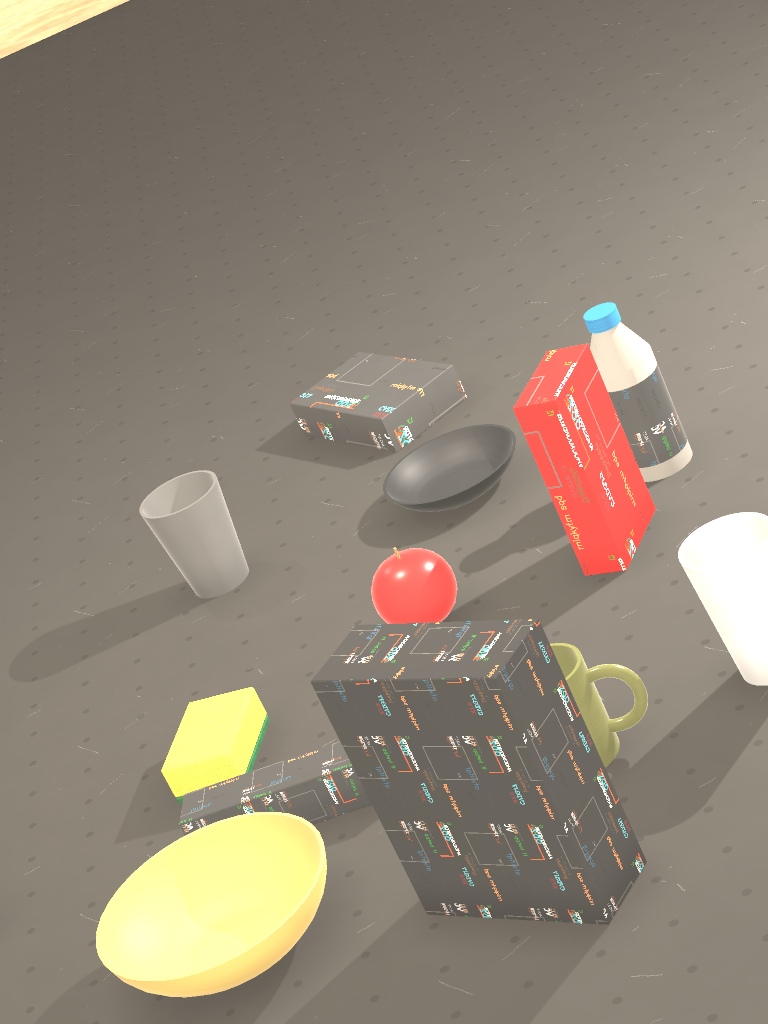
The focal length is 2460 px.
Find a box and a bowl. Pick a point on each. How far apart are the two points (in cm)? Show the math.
Box: pixel (585, 459), depth: about 201.4 cm
Bowl: pixel (215, 906), depth: about 185.5 cm
Difference in the image plane: about 44.9 cm
Depth difference = 201.4 - 185.5 = 15.9 cm
Straight-line distance = sqrt(difference in the image plane^2 + depth difference^2) = sqrt(44.9^2 + 15.9^2) = 47.6 cm
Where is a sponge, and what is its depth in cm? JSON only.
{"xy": [215, 741], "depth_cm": 200.8}
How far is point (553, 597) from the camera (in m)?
2.064
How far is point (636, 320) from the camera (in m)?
2.472
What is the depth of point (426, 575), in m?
2.067
